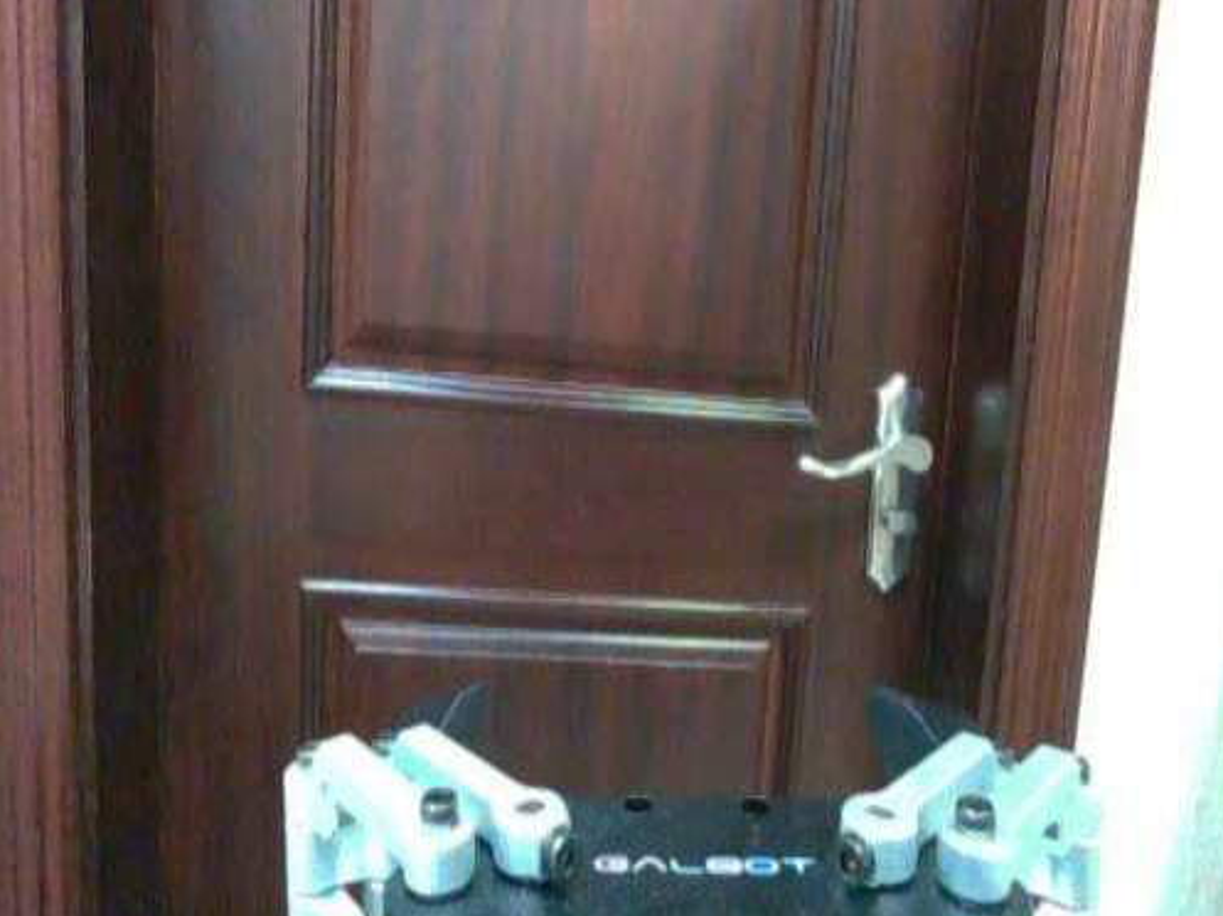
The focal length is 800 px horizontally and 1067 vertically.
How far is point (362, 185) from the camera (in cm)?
65.3
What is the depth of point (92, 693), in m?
0.573
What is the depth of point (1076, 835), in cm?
13.9
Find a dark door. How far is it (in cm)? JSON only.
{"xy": [579, 336], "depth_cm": 68.1}
